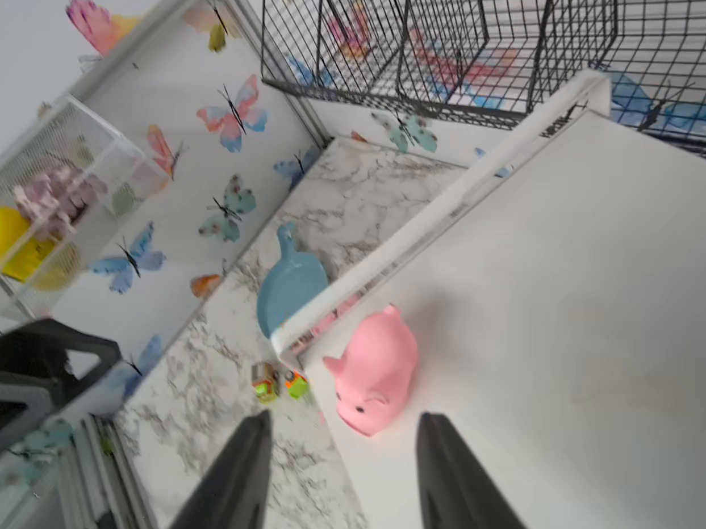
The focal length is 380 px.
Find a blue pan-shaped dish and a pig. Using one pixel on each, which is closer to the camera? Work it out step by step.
Blue pan-shaped dish: at (295, 281), depth: about 68.7 cm
Pig: at (375, 369), depth: about 15.7 cm
Compare the depths: 15.7 < 68.7
Closer to the camera: pig
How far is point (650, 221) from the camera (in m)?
0.158
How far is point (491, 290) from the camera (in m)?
0.173
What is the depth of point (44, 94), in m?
0.588
